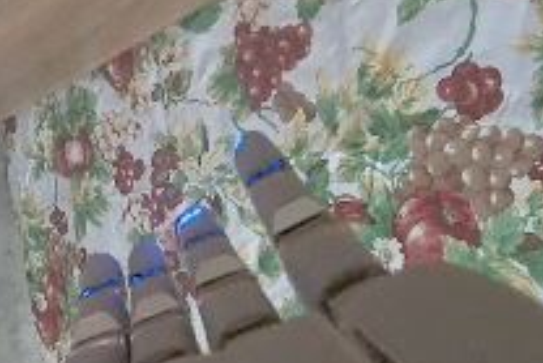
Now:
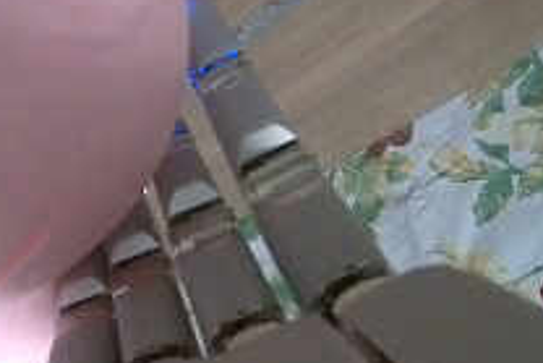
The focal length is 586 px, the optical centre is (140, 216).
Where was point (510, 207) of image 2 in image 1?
[428, 8]
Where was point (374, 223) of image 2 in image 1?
[313, 19]
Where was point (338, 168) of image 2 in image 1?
out of view
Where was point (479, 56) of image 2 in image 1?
out of view
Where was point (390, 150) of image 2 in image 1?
out of view
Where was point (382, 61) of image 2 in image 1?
out of view
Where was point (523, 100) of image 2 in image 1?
out of view
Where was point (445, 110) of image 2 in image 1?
out of view
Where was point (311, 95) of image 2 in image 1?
out of view
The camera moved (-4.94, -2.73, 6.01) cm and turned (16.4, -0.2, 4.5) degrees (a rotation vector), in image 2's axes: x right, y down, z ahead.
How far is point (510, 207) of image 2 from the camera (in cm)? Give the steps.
In image 1: (428, 8)
Lens distortion: small, but non-square pixels can throw off triangulation
Estimated depth ≈ 43.6 cm
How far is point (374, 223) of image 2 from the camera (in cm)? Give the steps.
In image 1: (313, 19)
Lens distortion: small, but non-square pixels can throw off triangulation
Estimated depth ≈ 51.1 cm
